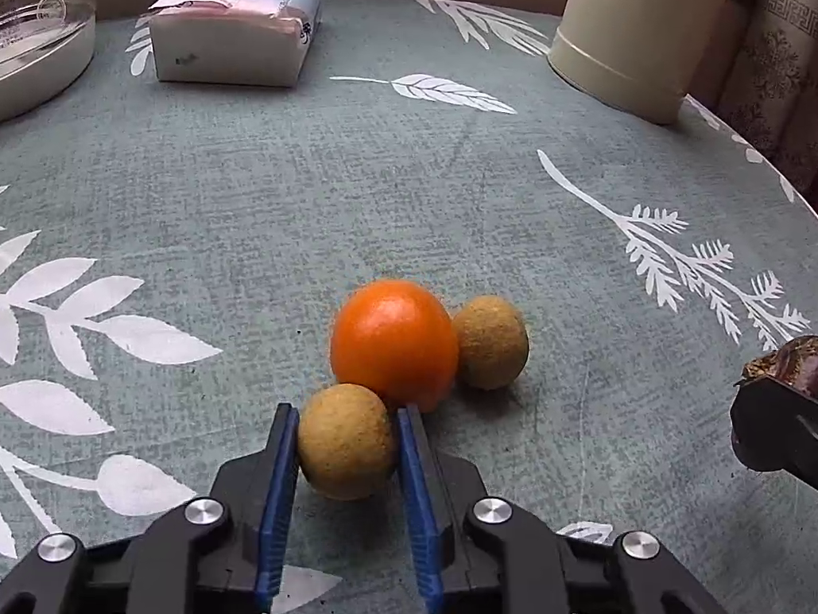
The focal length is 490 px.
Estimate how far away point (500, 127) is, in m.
0.254
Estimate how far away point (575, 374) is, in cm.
16.0
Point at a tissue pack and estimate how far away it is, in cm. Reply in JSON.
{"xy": [240, 22], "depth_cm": 24.3}
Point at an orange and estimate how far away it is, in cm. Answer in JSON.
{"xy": [395, 345], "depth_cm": 12.7}
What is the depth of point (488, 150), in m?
0.238
